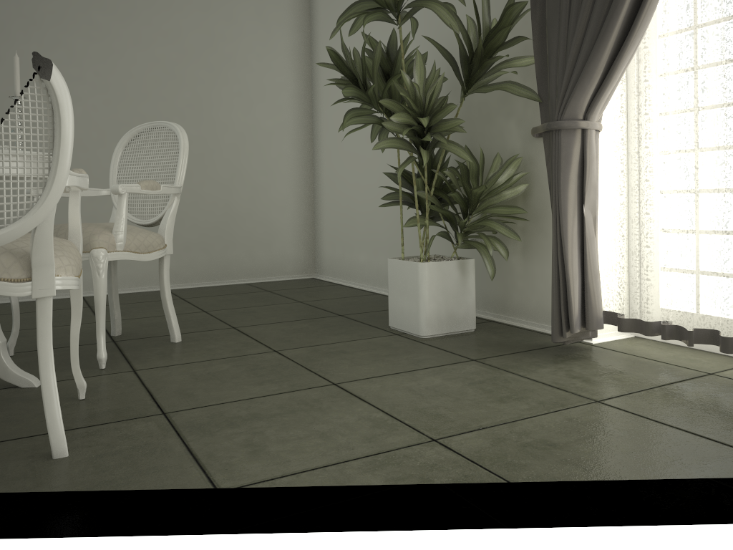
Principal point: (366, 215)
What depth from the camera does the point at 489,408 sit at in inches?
76.2

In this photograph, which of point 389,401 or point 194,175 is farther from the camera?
point 194,175

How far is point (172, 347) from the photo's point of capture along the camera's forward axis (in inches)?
112

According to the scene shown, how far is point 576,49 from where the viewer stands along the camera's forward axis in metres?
2.43

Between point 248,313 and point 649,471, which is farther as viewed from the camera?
point 248,313

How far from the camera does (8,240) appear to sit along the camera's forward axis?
153 cm

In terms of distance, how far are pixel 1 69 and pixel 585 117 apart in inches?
152

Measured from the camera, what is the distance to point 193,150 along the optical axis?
16.2 feet

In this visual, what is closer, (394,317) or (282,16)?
(394,317)

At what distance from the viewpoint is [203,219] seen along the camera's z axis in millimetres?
4967

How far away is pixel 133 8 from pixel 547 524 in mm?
4505

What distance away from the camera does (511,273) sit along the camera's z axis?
325cm

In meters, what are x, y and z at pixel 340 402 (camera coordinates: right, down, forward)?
(-0.08, 0.60, 2.03)

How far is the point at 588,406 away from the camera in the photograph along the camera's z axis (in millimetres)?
1939

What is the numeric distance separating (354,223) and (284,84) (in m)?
1.40

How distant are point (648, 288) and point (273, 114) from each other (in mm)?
3532

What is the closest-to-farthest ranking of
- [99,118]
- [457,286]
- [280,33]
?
[457,286] → [99,118] → [280,33]

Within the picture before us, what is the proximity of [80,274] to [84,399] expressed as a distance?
1.62ft

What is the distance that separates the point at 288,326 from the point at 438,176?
1095 mm

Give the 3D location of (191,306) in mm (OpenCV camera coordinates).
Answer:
(-1111, 577, 4012)

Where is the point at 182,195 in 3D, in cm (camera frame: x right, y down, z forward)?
(-142, -15, 488)

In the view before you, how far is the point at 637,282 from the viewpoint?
8.25 feet

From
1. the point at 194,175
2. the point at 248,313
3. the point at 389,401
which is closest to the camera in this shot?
the point at 389,401
